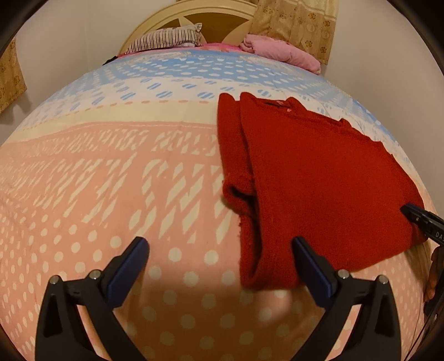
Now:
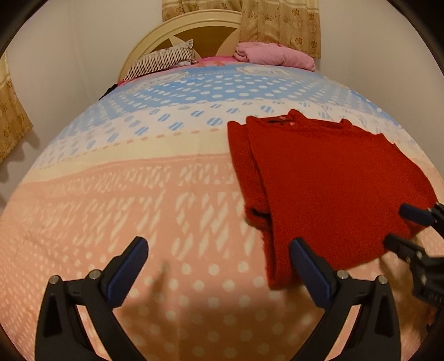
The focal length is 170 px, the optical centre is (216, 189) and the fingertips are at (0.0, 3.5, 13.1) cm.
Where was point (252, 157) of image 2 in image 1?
[241, 132]
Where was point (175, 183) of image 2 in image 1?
[148, 148]
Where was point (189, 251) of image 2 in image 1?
[150, 228]
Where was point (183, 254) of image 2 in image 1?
[141, 231]
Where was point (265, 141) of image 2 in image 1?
[257, 118]
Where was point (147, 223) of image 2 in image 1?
[109, 189]
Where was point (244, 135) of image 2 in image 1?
[235, 110]
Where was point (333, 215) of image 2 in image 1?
[325, 209]
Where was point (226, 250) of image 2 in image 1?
[193, 233]
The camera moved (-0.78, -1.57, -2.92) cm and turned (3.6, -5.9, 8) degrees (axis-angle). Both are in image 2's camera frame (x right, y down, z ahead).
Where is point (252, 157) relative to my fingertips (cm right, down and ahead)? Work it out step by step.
Match in image 1: (241, 132)
Lens distortion: too large to triangulate
Depth by eye ≈ 19.9 cm
Right of the camera = (x − centre x) × depth / focal length = (252 − 216) × 19.9 / 170 = 4.2 cm
Down from the camera = (y − centre y) × depth / focal length = (157 − 189) × 19.9 / 170 = -3.7 cm
From the fingertips = (right, down, depth) − fingertips = (4.2, -3.7, 19.9) − (0.0, 3.5, 13.1) = (4.2, -7.2, 6.8) cm
Is that point where the fingertips would close? no
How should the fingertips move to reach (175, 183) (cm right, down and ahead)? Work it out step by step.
Match in image 1: (148, 148)
Lens distortion: too large to triangulate
Depth by eye ≈ 20.3 cm
Right of the camera ≈ -5.1 cm
Down from the camera ≈ -0.7 cm
From the fingertips = (right, down, depth) − fingertips = (-5.1, -0.7, 20.3) − (0.0, 3.5, 13.1) = (-5.1, -4.2, 7.2) cm
Is that point where the fingertips would close? no
